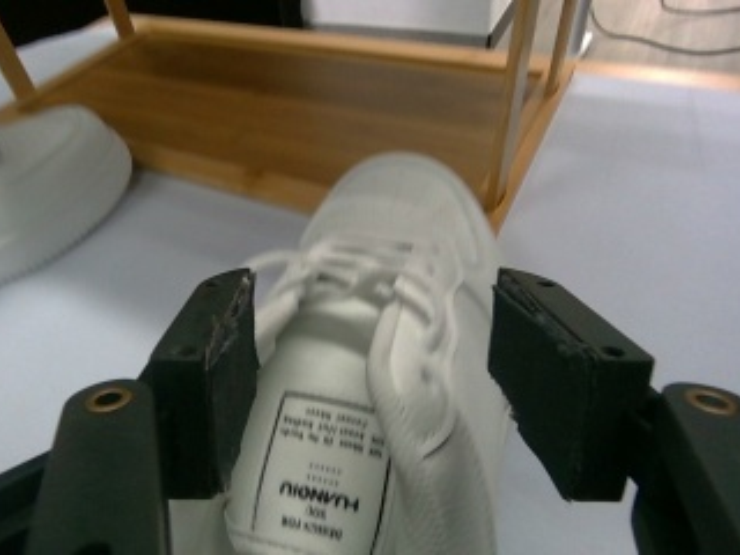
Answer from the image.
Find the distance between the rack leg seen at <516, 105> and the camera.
Roughly 25.8 cm from the viewpoint.
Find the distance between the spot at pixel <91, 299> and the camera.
Roughly 28.2 cm from the viewpoint.
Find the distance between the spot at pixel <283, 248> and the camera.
Roughly 29.9 cm from the viewpoint.
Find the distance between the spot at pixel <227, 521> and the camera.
Roughly 13.1 cm from the viewpoint.
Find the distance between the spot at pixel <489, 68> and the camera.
Roughly 41.7 cm from the viewpoint.
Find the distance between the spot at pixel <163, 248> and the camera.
Roughly 30.7 cm from the viewpoint.
